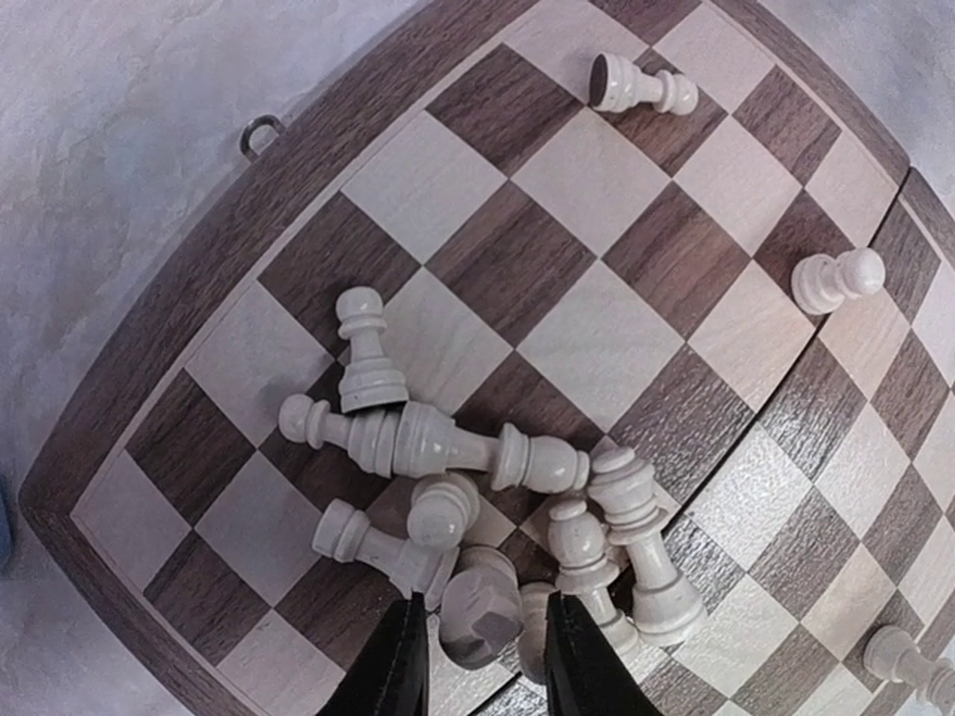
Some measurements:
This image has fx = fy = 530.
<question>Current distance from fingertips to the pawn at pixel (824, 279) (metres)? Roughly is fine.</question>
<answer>0.11 meters</answer>
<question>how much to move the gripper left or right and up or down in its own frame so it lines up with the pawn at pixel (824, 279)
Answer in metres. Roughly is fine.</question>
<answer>0.09 meters to the right, 0.06 meters up</answer>
